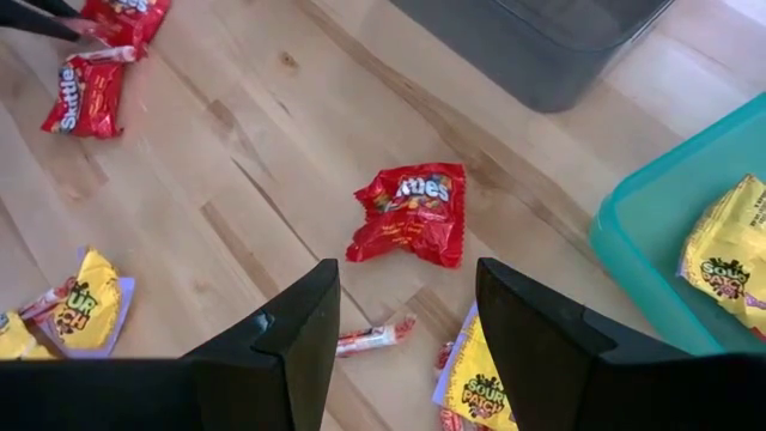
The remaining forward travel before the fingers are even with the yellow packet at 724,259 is 8.6 centimeters.
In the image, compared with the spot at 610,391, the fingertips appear higher.
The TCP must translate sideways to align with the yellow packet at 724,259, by 17.0 centimeters to the right.
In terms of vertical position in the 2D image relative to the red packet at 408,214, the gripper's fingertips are further down.
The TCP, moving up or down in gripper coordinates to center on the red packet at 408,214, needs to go 2.8 centimeters down.
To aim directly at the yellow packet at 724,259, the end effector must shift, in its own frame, down.
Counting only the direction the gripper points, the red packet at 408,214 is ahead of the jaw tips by 12.5 centimeters.
